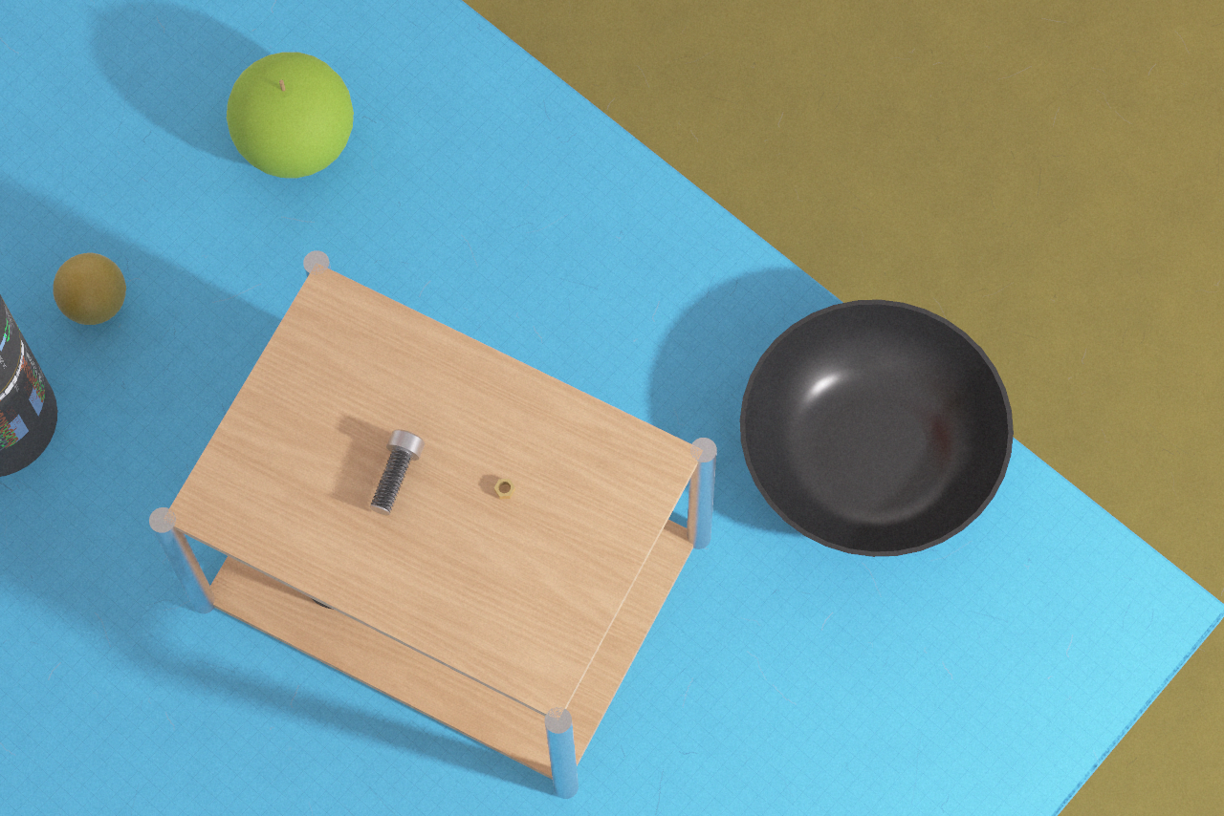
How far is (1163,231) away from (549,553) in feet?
3.629

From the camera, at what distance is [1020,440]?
244.9 cm

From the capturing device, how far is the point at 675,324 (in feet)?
5.783

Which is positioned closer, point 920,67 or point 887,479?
point 887,479

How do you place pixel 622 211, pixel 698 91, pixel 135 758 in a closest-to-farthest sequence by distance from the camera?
pixel 135 758 → pixel 622 211 → pixel 698 91

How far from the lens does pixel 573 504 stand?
61.45 inches

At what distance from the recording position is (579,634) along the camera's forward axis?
5.042 ft

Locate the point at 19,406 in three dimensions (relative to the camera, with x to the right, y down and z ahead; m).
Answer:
(-0.335, -0.001, 1.670)

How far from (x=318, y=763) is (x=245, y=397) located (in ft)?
0.750

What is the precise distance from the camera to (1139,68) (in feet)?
8.412

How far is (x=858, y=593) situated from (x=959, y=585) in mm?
59

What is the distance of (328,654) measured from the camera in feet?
5.542

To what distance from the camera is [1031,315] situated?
248.7cm

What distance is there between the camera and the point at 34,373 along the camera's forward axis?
168.3 centimetres

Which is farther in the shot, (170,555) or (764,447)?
(764,447)

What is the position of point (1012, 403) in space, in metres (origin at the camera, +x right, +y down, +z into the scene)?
(0.333, -0.004, 2.460)

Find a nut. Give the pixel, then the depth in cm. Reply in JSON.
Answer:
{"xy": [502, 483], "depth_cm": 156.2}

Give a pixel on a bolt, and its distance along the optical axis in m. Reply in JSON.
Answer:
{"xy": [396, 468], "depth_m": 1.554}

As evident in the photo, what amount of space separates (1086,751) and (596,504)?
331 mm
